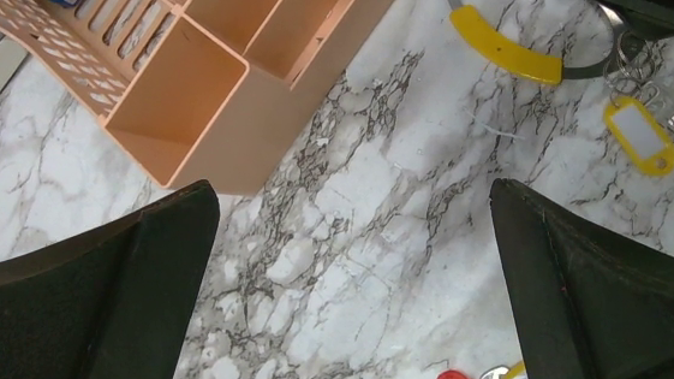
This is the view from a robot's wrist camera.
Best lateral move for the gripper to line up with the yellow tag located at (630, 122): right.
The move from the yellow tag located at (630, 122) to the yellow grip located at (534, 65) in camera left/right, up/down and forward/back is 4.9cm left, 3.5cm up and 2.0cm forward.
